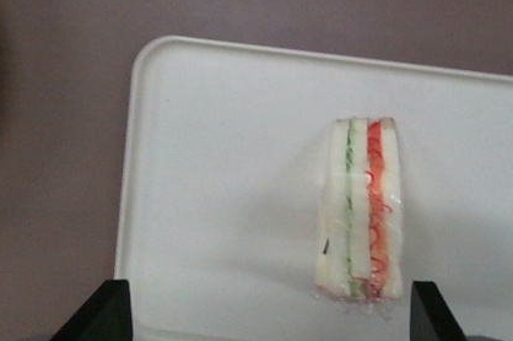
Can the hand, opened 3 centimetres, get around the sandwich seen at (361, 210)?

no

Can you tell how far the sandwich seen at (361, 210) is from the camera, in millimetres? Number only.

354

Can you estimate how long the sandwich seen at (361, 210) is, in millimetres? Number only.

140

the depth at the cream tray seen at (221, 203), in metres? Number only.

0.390

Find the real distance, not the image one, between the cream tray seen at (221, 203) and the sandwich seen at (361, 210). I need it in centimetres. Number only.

11.6

